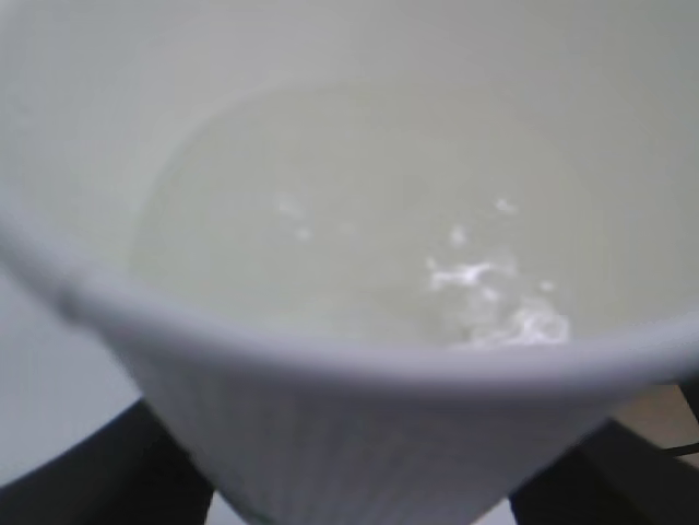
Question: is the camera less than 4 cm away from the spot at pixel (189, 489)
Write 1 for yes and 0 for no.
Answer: 0

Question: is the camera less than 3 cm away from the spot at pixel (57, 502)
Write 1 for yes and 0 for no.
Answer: 0

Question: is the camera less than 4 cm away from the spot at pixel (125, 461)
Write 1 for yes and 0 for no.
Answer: 0

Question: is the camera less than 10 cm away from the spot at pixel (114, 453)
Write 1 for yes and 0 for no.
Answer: 1

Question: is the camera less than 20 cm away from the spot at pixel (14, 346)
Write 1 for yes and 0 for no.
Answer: 0

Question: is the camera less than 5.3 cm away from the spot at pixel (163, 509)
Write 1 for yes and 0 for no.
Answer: 0

